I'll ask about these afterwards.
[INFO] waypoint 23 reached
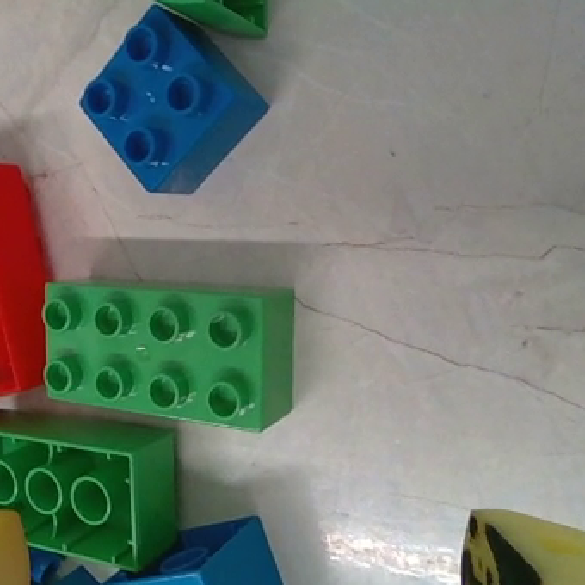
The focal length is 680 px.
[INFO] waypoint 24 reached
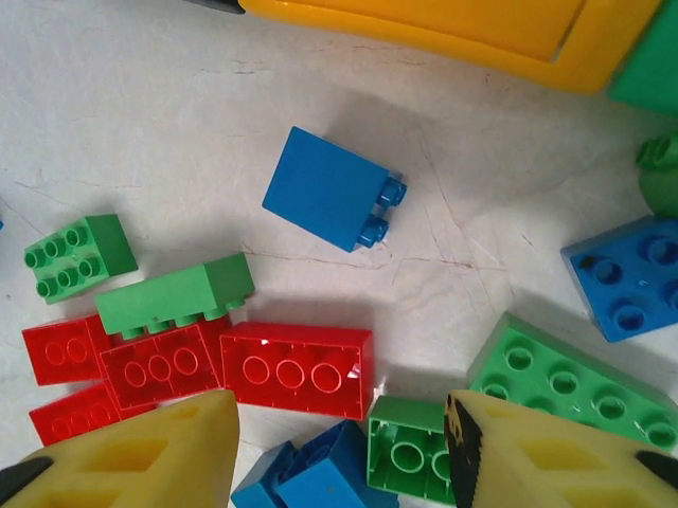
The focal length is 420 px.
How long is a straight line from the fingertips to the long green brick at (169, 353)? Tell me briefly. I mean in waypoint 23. My estimate: 8 cm.
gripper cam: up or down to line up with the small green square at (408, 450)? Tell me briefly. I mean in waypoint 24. Down, as the camera sees it.
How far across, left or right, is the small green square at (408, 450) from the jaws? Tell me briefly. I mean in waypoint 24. Just about 3 cm right.
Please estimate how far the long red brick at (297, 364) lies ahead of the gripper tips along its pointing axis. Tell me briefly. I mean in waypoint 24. The long red brick at (297, 364) is 7 cm ahead.
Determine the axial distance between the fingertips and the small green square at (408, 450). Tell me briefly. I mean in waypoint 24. About 5 cm, forward only.
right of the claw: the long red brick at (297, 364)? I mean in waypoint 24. no
